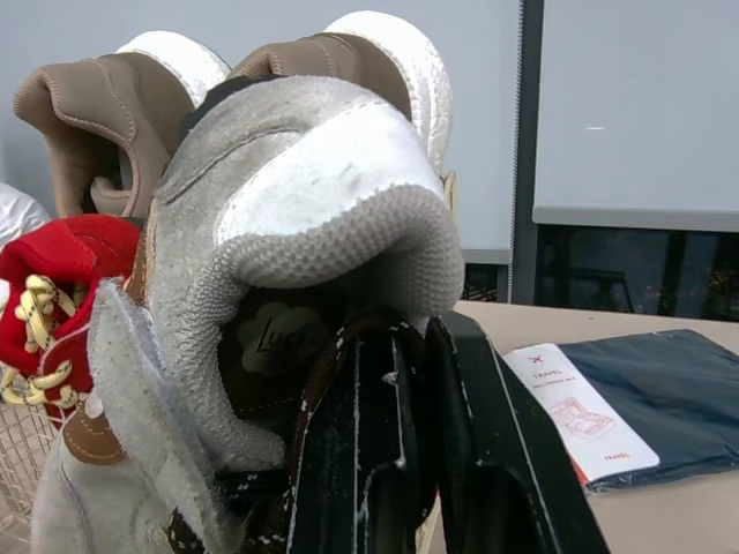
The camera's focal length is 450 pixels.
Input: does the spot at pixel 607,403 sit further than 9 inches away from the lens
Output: Yes
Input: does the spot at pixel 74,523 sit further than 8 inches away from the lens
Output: No
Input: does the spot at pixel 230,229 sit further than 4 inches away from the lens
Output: No
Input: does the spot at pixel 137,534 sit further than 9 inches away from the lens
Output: No
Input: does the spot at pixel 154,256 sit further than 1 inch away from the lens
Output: Yes
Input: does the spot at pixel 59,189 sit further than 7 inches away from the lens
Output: Yes
